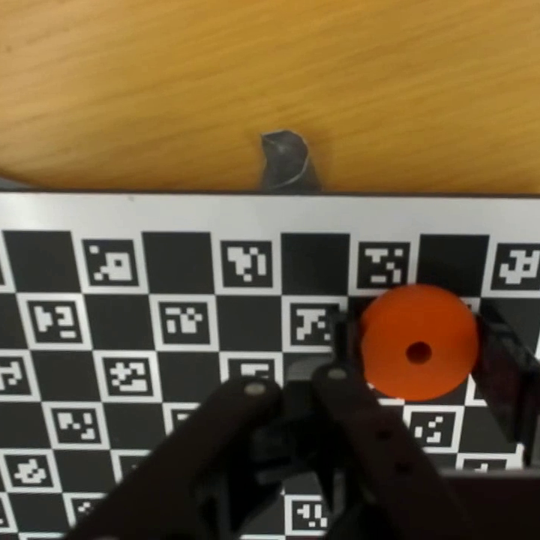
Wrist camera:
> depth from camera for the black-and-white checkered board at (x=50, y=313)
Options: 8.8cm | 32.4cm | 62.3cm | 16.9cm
16.9cm
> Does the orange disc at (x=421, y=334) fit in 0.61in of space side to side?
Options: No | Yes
No
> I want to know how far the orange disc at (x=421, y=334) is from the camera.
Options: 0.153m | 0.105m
0.153m
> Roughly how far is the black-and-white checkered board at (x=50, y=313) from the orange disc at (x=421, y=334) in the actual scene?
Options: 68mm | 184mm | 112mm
112mm
